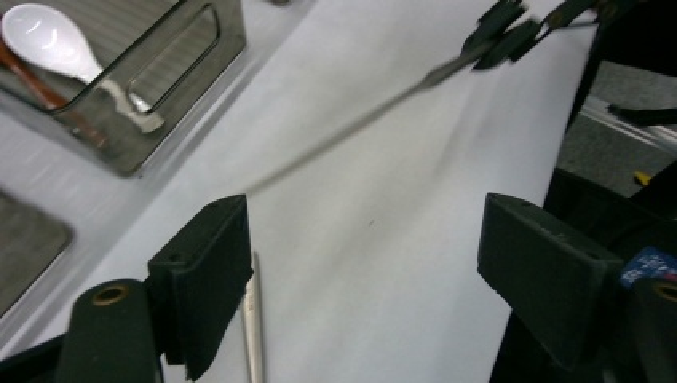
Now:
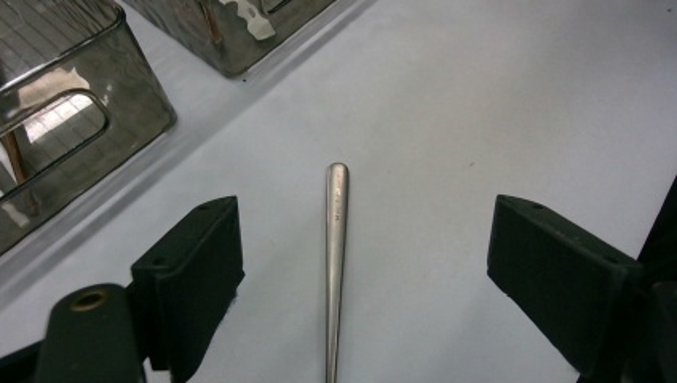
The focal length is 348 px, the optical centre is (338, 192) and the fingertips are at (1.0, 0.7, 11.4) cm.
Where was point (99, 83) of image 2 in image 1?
out of view
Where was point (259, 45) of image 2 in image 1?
[149, 137]
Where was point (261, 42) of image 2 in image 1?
[150, 134]
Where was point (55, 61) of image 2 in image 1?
out of view
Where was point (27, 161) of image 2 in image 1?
out of view
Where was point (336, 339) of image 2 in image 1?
out of view
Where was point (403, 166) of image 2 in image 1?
[308, 238]
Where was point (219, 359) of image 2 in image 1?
out of view
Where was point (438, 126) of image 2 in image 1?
[337, 190]
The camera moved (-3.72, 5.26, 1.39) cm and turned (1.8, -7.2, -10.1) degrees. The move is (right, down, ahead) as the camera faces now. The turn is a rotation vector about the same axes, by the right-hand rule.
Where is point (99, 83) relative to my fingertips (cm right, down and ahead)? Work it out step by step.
In image 1: out of view, so can't triangulate
Depth ≈ 16.1 cm
Right of the camera ≈ -11.2 cm
Down from the camera ≈ -5.1 cm
Offset = (right, down, depth) - fingertips = (-11.2, -5.1, 16.1) - (1.0, 0.7, 11.4) = (-12.2, -5.8, 4.7) cm
If I closed now, would that point be between the fingertips? no
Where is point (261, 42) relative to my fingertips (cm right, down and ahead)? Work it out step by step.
In image 1: (150, 134)
Lens distortion: small
Corrected for the turn = (150, 134) rotated by (-1.8, 7.2, 10.1) degrees = (215, 122)
Disparity in y = 122 - 42 = 80 px
Pixels from centre = 122 - 192 = -70 px
Depth = (focal length × move down - pixels from centre × move ahead) / disparity = (348 × 5.26 - (-70) × 1.39) / 80 = (1830.48 - (-97.3)) / 80 = 1927.78 / 80 = 24.1 cm
Right of the camera = (x - centre x) × depth / focal length = (261 - 338) × 24.1 / 348 = -5.3 cm
Down from the camera = (y - centre y) × depth / focal length = (42 - 192) × 24.1 / 348 = -10.4 cm
Offset = (right, down, depth) - fingertips = (-5.3, -10.4, 24.1) - (1.0, 0.7, 11.4) = (-6.3, -11.1, 12.7) cm
If I closed now, would that point be between the fingertips? no
